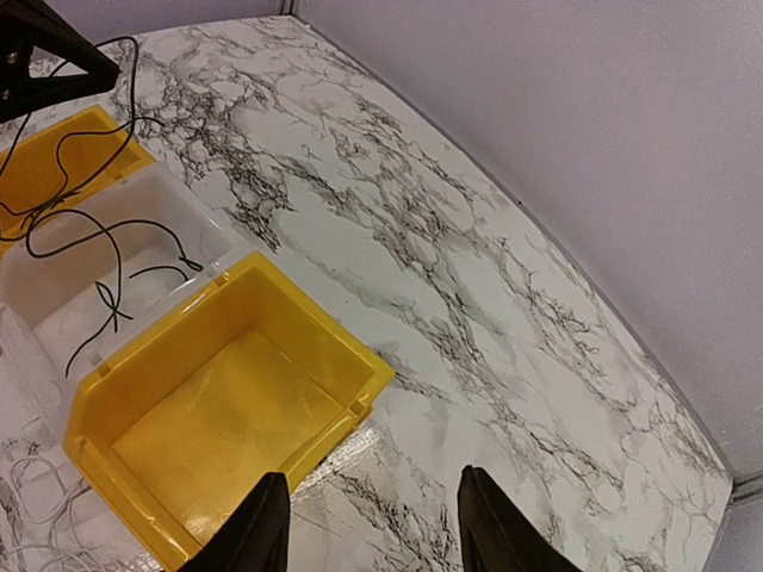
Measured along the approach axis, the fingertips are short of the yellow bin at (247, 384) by 162 mm.
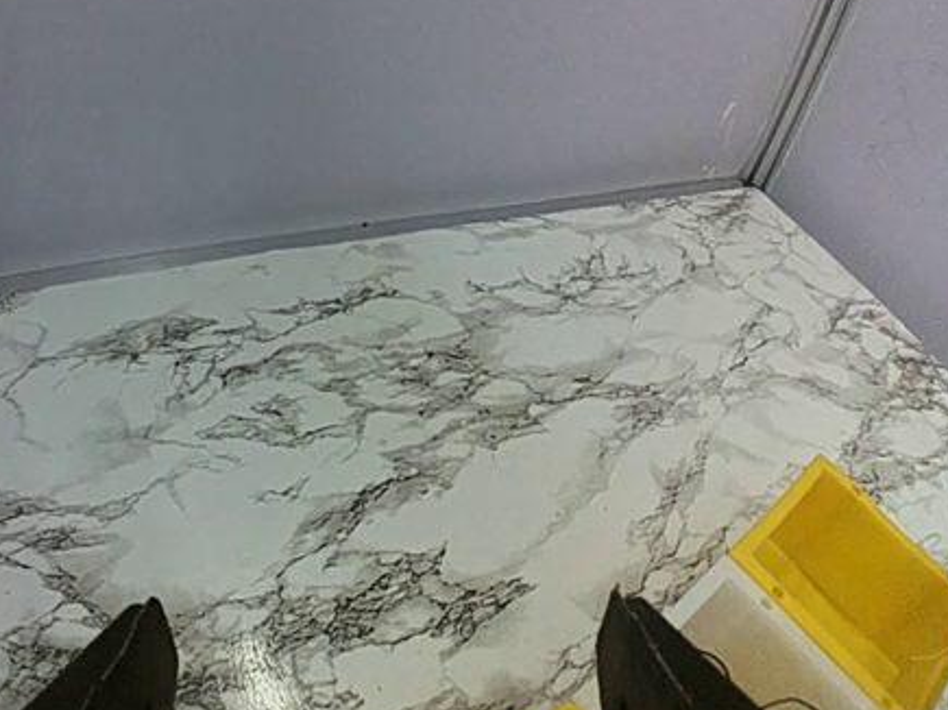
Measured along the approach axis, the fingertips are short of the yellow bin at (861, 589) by 186 mm.
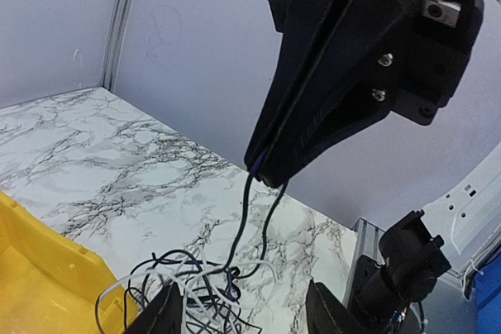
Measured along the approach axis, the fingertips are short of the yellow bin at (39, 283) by 75 mm.
